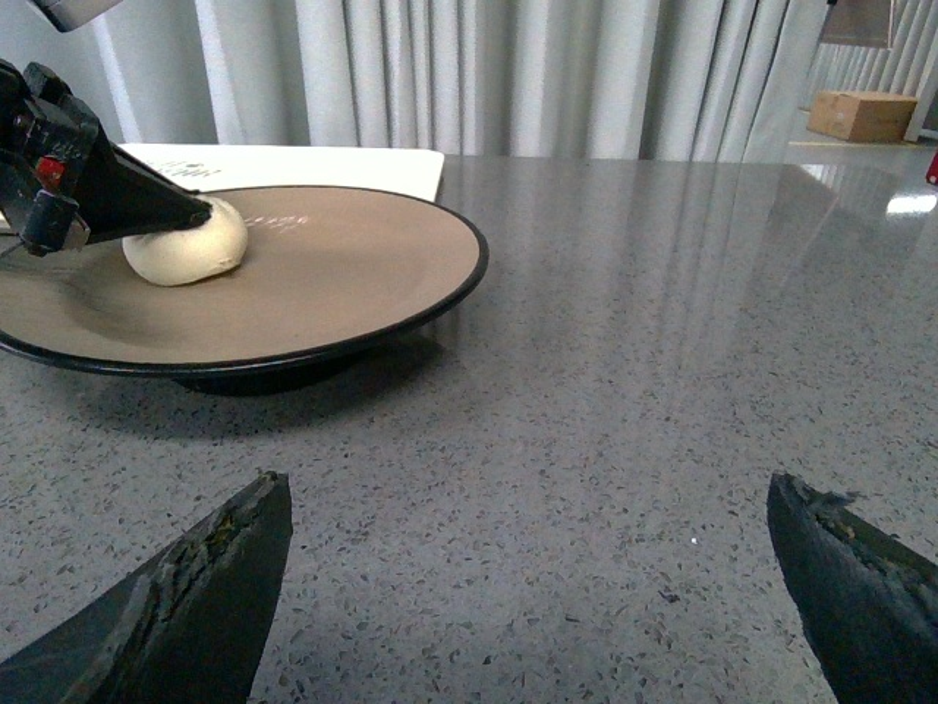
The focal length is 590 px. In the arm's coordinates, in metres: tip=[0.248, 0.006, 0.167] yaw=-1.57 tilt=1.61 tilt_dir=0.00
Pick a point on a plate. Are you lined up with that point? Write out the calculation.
Plate: at (346, 267)
Where the gripper would land if lowered straight down: below the picture
Offset right in the picture ≈ -0.076 m
Offset up in the picture ≈ 0.231 m
Picture right, in the arm's axes = (cos(yaw), sin(yaw)) = (cos(-1.57), sin(-1.57)) = (0.001, -1.000)
Picture up, in the arm's axes = (-sin(yaw), cos(yaw)) = (1.000, 0.001)
Move = offset right × picture right + offset up × picture up = -0.076 × (0.001, -1.000) + 0.231 × (1.000, 0.001) = (0.231, 0.076) m
Goal = tip + move = (0.248, 0.006) + (0.231, 0.076) = (0.479, 0.082) m
Length of the move = √(0.231² + 0.076²) = 0.243 m
Lined up (within 0.02 m)? 0.243 ≥ 0.02, so no
